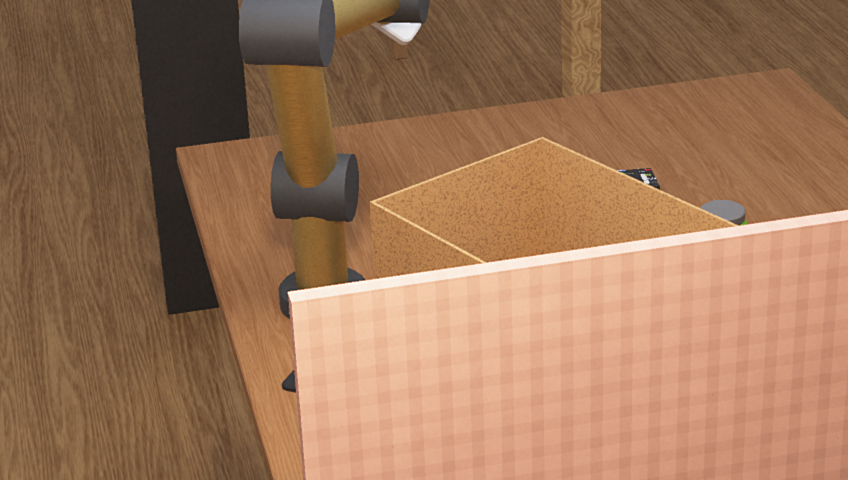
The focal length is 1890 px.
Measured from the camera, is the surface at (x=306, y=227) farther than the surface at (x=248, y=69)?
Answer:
no
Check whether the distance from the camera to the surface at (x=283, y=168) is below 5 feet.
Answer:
no
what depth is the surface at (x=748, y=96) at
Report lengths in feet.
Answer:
10.7 feet
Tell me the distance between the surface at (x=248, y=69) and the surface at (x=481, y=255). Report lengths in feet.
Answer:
11.3 feet
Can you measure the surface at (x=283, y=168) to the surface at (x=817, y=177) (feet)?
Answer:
3.0 feet
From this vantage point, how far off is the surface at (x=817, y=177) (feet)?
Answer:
9.8 feet
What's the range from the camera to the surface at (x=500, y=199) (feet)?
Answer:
8.5 feet
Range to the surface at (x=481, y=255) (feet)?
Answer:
8.6 feet
